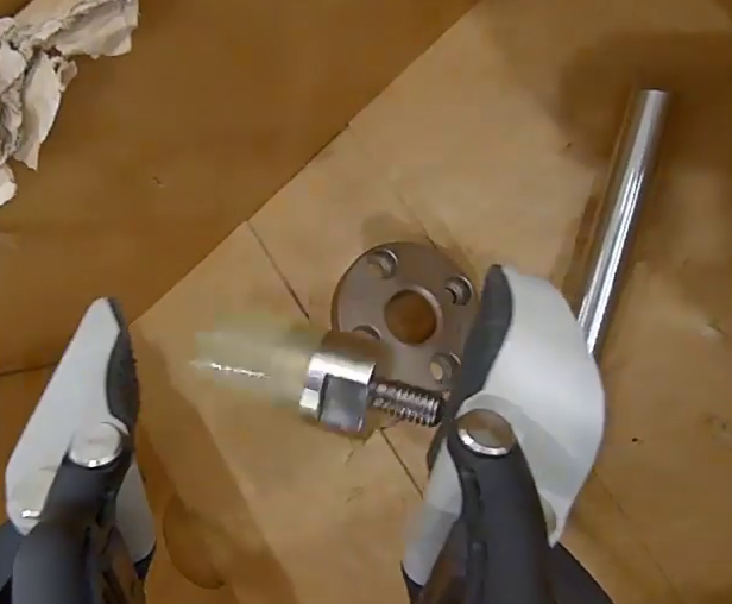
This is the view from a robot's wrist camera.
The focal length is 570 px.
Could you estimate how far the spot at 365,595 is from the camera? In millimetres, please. 250
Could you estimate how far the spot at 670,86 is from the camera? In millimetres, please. 189
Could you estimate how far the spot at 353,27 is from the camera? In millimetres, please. 169
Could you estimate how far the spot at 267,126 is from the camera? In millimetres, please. 188
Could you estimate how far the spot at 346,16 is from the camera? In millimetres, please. 161
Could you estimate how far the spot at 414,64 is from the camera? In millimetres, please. 217
